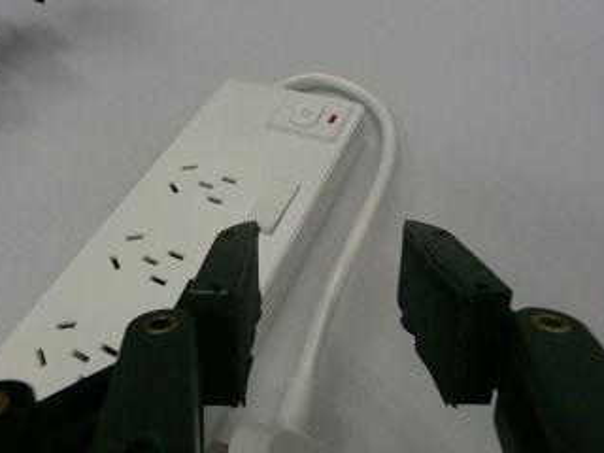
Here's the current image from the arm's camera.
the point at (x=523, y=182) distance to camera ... 20.3 cm
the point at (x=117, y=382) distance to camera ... 5.6 cm
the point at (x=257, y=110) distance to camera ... 21.8 cm
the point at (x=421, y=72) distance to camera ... 26.1 cm
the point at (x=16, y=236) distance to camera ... 21.8 cm
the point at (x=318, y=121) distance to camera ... 20.6 cm
